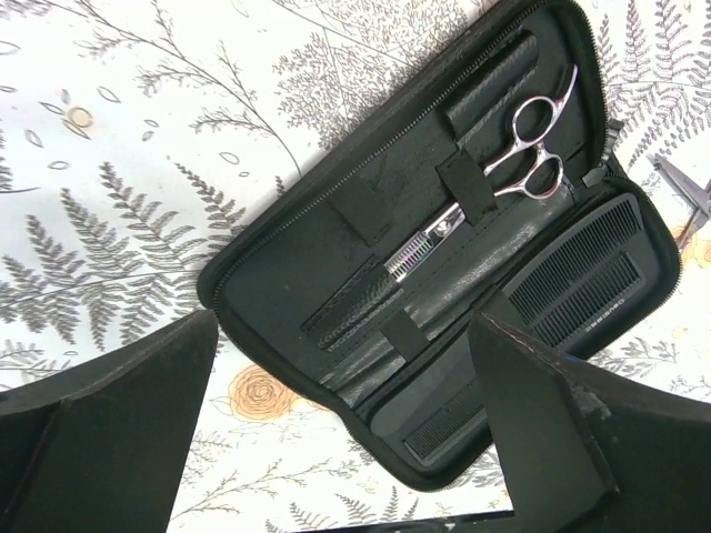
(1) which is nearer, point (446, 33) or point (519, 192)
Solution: Point (446, 33)
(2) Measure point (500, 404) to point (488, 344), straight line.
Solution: 0.018 metres
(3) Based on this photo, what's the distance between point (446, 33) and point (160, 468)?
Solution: 0.205 metres
